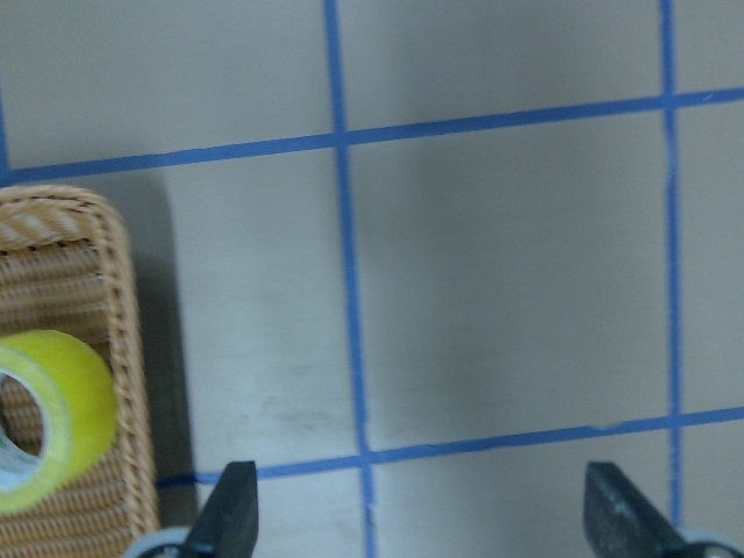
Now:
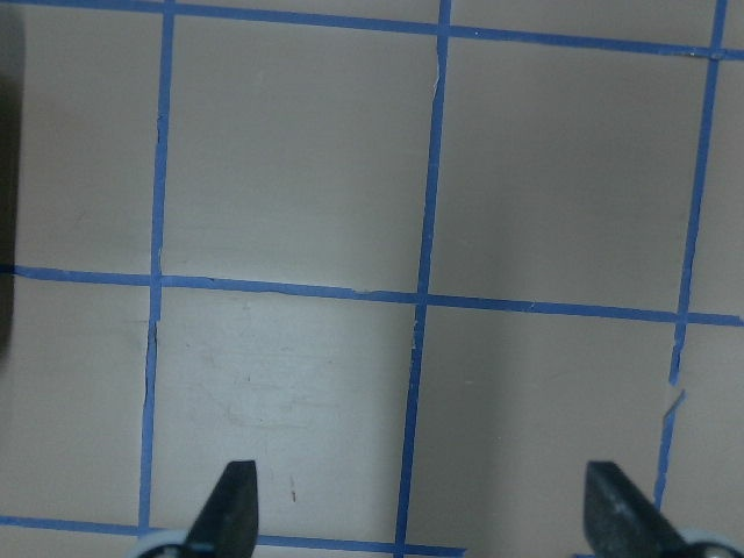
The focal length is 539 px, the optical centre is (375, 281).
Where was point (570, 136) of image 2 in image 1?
out of view
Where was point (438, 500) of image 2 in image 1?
out of view
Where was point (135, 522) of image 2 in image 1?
out of view
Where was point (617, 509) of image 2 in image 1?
on the gripper
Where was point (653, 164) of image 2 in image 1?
out of view
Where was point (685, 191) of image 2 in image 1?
out of view
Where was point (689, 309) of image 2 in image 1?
out of view
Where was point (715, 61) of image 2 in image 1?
out of view
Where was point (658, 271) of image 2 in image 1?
out of view
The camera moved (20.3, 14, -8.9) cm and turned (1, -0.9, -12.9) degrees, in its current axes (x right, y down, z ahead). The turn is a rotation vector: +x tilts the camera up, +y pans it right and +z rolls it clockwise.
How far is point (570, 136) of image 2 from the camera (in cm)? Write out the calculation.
Same point in image 1: out of view, so can't triangulate
Depth ≈ 48.2 cm
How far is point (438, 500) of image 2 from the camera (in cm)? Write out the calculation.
Same point in image 1: out of view, so can't triangulate
Depth ≈ 50.6 cm
